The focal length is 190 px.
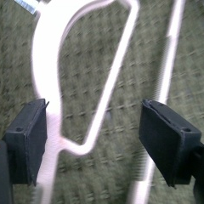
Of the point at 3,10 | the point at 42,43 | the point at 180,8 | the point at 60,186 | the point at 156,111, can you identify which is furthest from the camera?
the point at 180,8

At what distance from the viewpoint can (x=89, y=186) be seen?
0.167m

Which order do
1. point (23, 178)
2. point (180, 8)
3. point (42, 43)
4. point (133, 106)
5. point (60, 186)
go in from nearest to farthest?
point (23, 178)
point (42, 43)
point (60, 186)
point (133, 106)
point (180, 8)

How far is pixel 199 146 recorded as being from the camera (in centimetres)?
7.6

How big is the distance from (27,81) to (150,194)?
0.540 feet

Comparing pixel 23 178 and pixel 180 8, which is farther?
pixel 180 8

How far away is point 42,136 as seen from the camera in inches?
3.31

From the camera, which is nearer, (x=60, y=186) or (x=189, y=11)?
(x=60, y=186)

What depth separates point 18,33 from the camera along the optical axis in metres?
0.214

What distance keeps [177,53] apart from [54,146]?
0.195m

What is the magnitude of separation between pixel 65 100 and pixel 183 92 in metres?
0.127

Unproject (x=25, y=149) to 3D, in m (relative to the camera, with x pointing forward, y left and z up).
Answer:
(0.065, 0.028, -0.018)

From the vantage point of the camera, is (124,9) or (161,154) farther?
(124,9)

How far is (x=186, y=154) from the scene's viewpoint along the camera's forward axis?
7.6 centimetres

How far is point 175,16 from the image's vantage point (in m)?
0.249

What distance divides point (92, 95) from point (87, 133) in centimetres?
4.2

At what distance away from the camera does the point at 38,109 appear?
0.083 meters

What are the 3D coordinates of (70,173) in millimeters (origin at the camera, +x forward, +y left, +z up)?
(168, 29, -67)

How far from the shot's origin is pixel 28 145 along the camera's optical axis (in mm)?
66

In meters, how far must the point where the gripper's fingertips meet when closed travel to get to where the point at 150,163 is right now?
0.090

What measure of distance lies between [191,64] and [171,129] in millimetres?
175

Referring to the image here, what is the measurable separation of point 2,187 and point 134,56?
203 mm

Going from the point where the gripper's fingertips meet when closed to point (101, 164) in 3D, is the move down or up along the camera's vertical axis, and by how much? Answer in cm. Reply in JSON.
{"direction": "down", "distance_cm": 5.1}

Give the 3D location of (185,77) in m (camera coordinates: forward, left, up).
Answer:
(0.222, -0.092, 0.027)

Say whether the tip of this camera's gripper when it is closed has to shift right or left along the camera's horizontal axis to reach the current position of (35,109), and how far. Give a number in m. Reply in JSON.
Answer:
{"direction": "left", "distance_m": 0.023}

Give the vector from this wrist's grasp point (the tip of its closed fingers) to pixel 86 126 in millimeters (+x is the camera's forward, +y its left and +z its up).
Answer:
(72, 9, -17)

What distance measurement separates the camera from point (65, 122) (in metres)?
0.184
